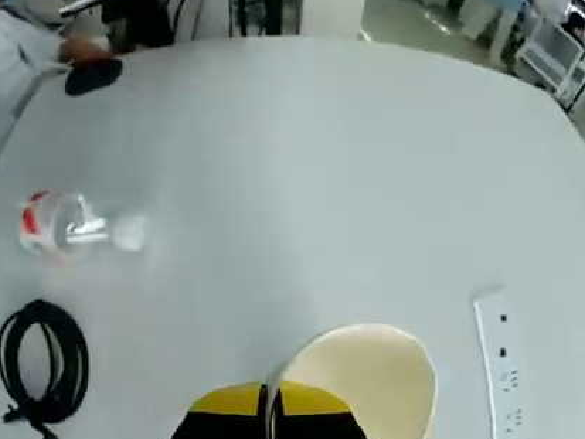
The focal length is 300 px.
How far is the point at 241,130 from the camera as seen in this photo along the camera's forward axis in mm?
308

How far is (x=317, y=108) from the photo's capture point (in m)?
0.338

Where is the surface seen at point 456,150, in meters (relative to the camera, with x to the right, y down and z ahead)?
(0.207, -0.089, 0.330)

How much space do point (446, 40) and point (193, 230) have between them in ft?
11.188

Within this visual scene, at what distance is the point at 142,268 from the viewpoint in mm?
221

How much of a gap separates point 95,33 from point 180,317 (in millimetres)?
1699

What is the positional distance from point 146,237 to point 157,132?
0.133 metres

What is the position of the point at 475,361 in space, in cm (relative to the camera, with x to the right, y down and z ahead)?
(16.2, 11.7, 20.3)

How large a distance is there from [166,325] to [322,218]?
155 millimetres

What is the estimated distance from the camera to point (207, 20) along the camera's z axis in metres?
1.469

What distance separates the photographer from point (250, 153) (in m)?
0.292

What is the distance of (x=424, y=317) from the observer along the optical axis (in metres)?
0.221

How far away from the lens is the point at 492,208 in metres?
0.290

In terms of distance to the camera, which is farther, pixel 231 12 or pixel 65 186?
pixel 231 12

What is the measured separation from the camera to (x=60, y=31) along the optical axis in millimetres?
890

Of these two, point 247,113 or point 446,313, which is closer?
point 446,313

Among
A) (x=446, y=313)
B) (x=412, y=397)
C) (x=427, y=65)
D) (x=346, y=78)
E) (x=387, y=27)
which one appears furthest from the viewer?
(x=387, y=27)

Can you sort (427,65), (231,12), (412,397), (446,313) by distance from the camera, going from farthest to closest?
1. (231,12)
2. (427,65)
3. (446,313)
4. (412,397)

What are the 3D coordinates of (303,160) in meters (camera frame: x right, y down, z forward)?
(0.012, -0.058, 0.292)

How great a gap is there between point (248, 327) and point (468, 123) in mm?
397

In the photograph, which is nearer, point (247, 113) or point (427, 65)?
point (247, 113)

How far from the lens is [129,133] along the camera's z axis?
299 mm

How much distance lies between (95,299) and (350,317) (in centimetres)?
20.7
